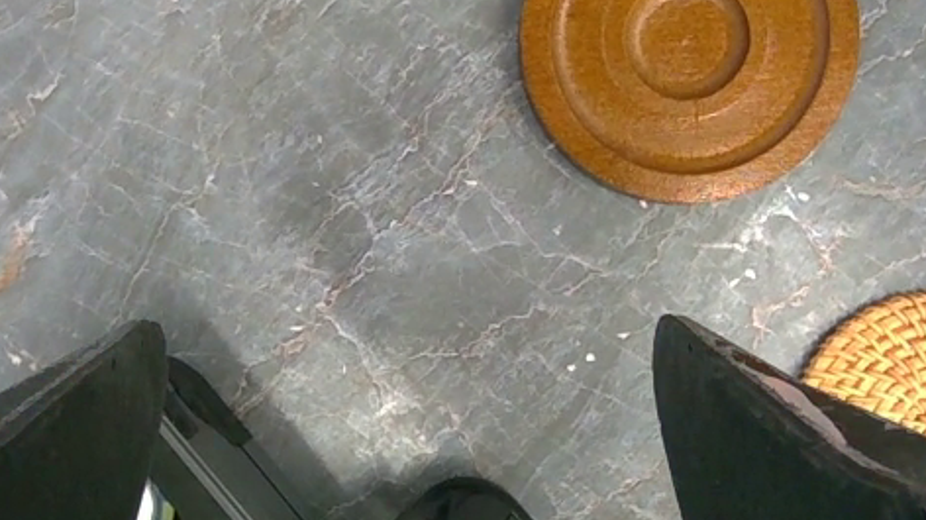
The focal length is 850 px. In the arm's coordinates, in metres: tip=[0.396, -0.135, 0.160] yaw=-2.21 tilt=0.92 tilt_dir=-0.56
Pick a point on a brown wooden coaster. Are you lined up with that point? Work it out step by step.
Brown wooden coaster: pixel (687, 38)
Going straight down, the gripper lands at: (453, 298)
Offset right in the image ≈ 0.080 m
Offset up in the image ≈ 0.087 m
Image right, in the arm's axes = (cos(yaw), sin(yaw)) = (cos(-2.21), sin(-2.21)) = (-0.597, -0.803)
Image up, in the arm's axes = (-sin(yaw), cos(yaw)) = (0.803, -0.597)
Move = offset right * image right + offset up * image up = 0.080 * (-0.597, -0.803) + 0.087 * (0.803, -0.597) = (0.022, -0.116) m
Target = tip + move = (0.396, -0.135) + (0.022, -0.116) = (0.418, -0.251) m
Length of the move = sqrt(0.022^2 + (-0.116)^2) = 0.118 m
Lined up (within 0.02 m)? 0.118 >= 0.02, so no
